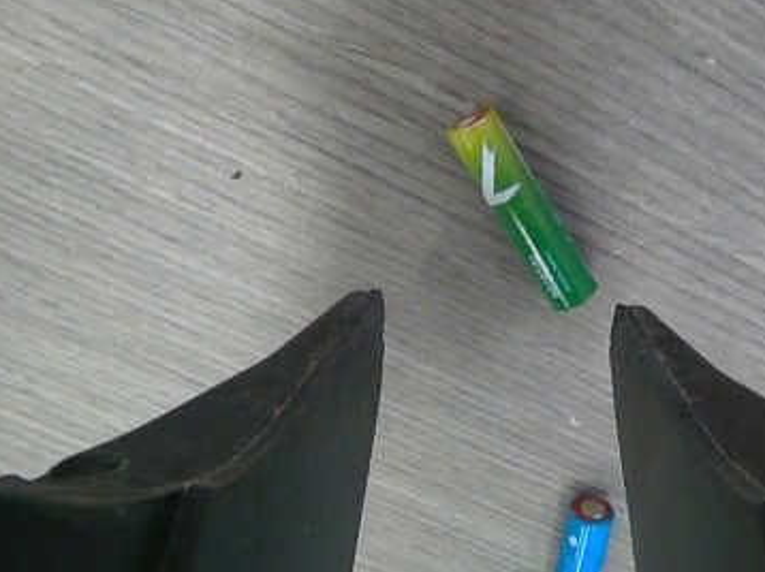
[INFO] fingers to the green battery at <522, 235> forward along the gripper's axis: 1.7 cm
